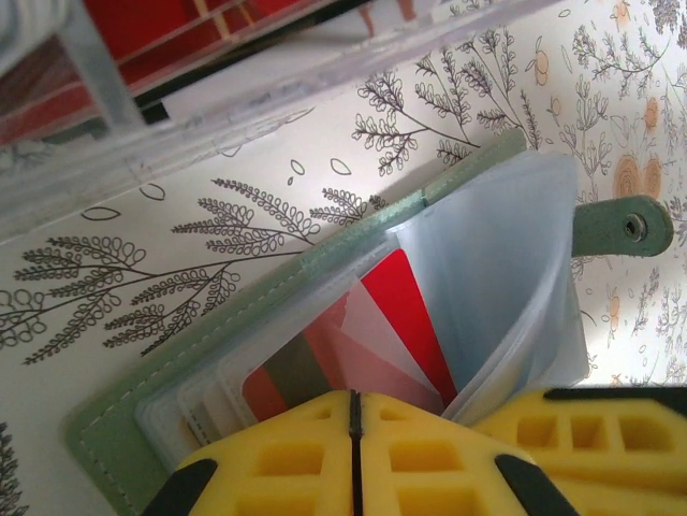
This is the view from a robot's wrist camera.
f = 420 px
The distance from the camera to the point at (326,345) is 0.094 m.
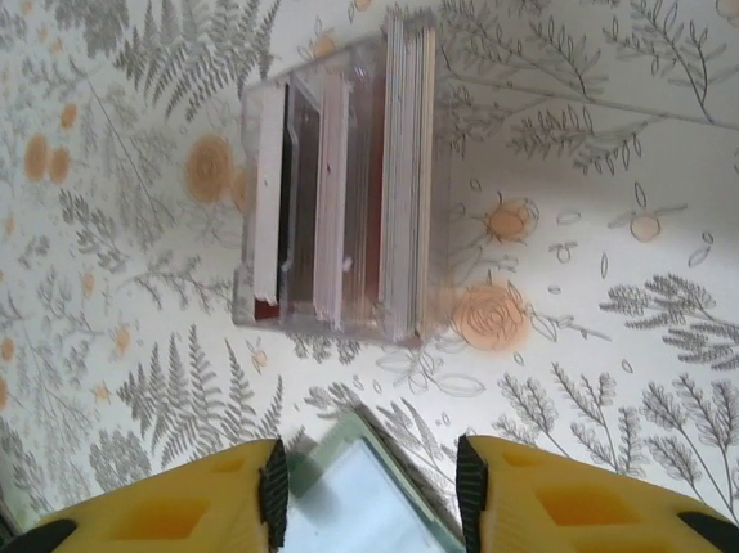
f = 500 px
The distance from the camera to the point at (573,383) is 0.184 m.
